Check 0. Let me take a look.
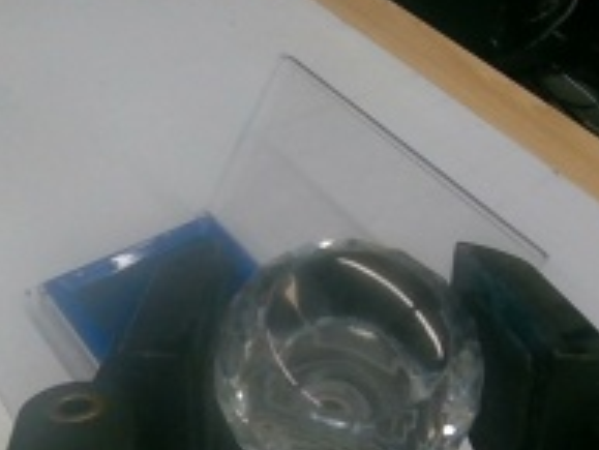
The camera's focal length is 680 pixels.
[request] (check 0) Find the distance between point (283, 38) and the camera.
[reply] 486 millimeters.
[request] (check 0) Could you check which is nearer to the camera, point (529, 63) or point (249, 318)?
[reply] Point (249, 318).
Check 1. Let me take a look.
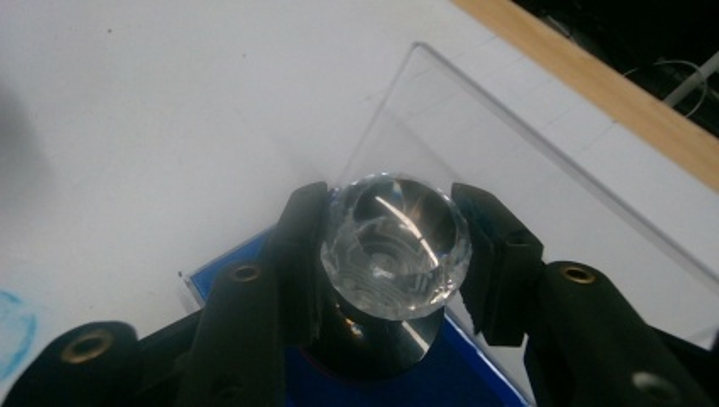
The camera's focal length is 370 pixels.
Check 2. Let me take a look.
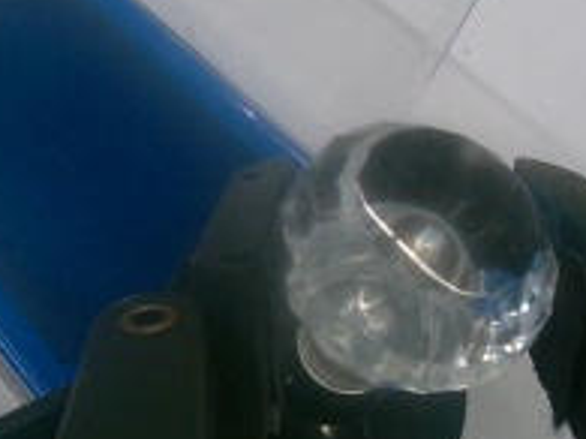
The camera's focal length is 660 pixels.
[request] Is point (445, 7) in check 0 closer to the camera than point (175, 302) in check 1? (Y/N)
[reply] N.
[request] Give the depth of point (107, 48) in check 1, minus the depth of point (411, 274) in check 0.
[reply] 158 millimeters.
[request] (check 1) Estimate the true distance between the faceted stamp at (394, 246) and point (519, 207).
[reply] 166 millimeters.
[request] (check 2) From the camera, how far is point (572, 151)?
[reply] 200 millimeters.
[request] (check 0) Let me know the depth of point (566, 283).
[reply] 355 millimeters.
